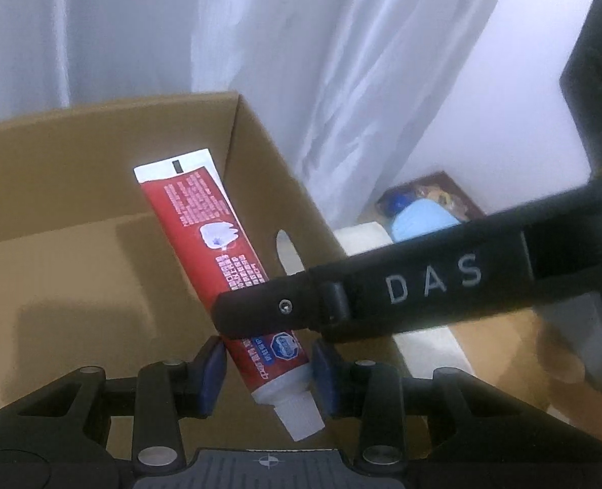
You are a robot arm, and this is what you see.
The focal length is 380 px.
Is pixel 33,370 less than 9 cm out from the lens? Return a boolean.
false

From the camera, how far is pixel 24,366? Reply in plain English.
Pixel 24,366 sits about 19.1 cm away.

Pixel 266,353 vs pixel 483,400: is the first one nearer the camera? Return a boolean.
false

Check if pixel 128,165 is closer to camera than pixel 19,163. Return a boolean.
false

